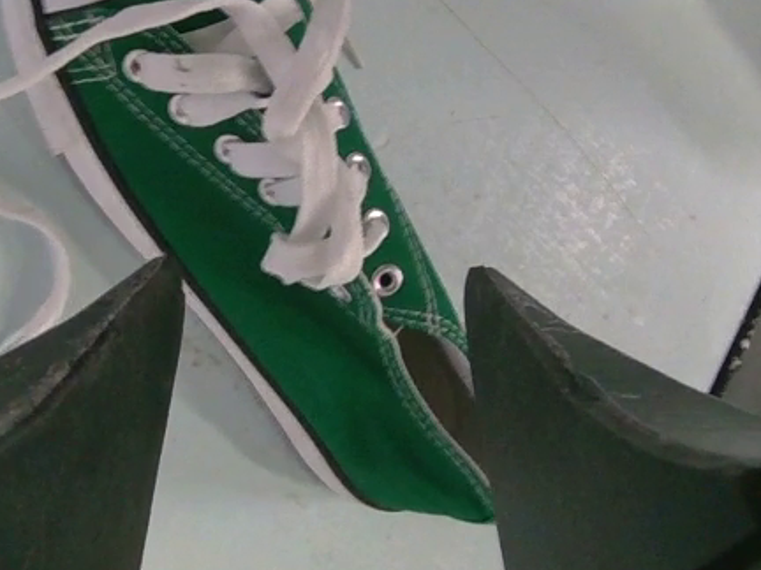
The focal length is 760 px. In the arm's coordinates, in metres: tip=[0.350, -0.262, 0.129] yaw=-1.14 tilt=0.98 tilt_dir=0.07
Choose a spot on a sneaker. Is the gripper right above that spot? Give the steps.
Sneaker: pixel (177, 39)
Spot straight below the gripper: (185, 251)
Offset right in the image ≈ -0.008 m
Offset up in the image ≈ 0.060 m
Image right, in the arm's axes = (cos(yaw), sin(yaw)) = (cos(-1.14), sin(-1.14)) = (0.418, -0.909)
Image up, in the arm's axes = (-sin(yaw), cos(yaw)) = (0.909, 0.418)
Move = offset right × image right + offset up × image up = -0.008 × (0.418, -0.909) + 0.060 × (0.909, 0.418) = (0.051, 0.032) m
New position = tip + move = (0.350, -0.262) + (0.051, 0.032) = (0.401, -0.230) m
Distance to move = √(0.051² + 0.032²) = 0.060 m
Lined up (within 0.02 m)? 0.060 ≥ 0.02, so no
